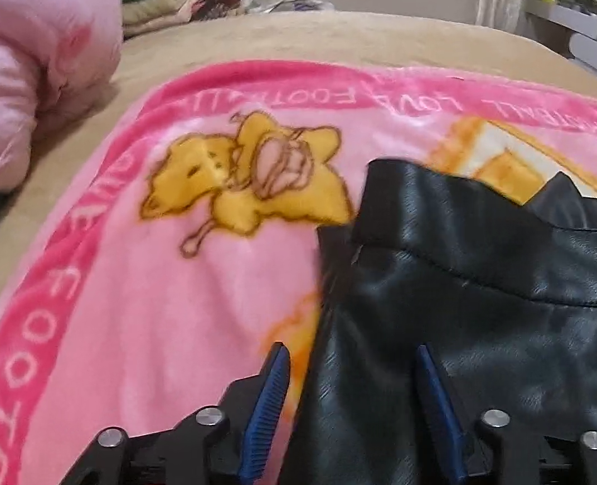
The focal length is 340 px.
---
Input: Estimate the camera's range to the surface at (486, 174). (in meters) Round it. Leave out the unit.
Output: 0.29
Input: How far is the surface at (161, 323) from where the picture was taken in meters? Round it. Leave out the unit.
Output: 0.20
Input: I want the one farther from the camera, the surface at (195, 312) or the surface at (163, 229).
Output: surface at (163, 229)
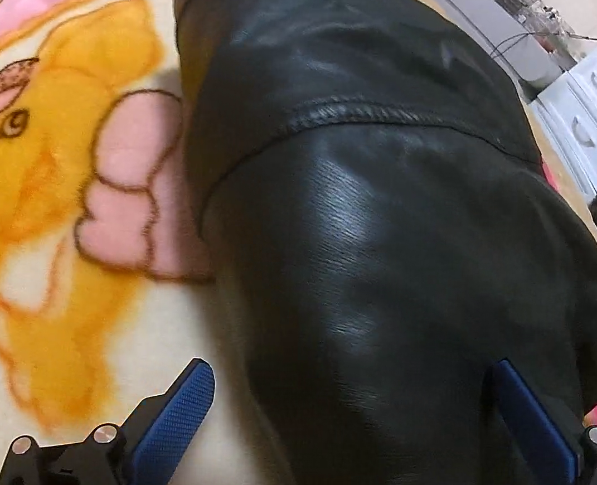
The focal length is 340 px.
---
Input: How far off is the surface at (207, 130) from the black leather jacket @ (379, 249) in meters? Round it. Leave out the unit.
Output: 0.08
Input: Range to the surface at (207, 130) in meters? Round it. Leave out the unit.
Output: 0.12
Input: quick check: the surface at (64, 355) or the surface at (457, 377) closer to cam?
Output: surface at (457, 377)
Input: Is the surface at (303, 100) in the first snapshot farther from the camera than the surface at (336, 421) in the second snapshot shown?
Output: yes
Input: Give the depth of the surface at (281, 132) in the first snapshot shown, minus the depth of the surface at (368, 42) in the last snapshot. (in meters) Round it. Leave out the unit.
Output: 0.23
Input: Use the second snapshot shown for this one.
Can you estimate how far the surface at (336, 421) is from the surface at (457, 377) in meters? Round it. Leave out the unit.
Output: 0.04
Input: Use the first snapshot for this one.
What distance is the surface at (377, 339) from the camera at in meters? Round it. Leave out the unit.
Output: 0.12
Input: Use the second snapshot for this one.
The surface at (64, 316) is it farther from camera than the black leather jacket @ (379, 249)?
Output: yes
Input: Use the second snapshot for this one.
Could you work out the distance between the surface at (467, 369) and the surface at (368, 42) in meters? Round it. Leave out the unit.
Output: 0.12
